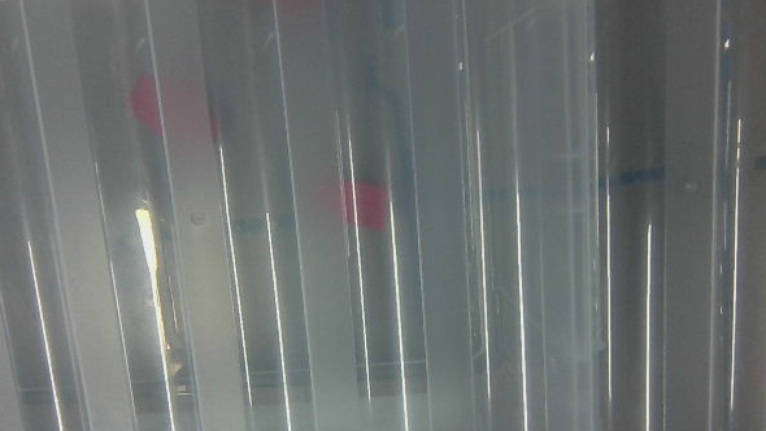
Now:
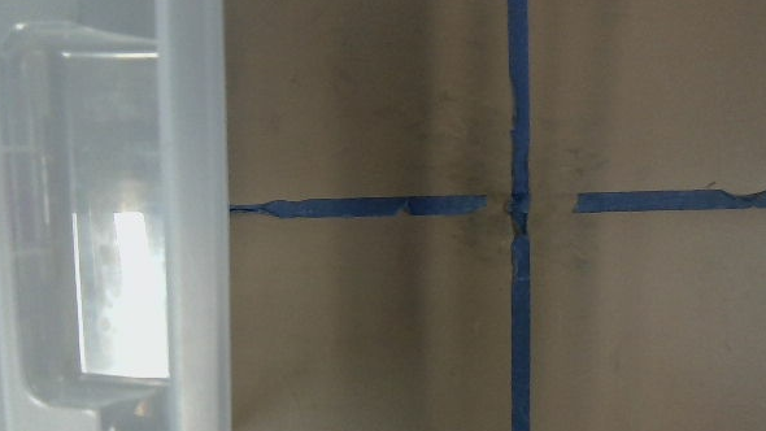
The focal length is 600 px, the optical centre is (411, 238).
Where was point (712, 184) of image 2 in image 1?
out of view
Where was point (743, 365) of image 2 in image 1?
out of view
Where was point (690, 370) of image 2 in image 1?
out of view
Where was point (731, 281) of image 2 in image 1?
out of view
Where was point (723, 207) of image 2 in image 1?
out of view
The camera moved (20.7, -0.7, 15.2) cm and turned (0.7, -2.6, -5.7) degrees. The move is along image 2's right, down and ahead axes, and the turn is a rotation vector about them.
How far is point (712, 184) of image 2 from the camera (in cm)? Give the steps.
In image 1: out of view, so can't triangulate
Depth ≈ 30.5 cm
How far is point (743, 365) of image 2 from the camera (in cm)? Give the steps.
In image 1: out of view, so can't triangulate
Depth ≈ 31.8 cm
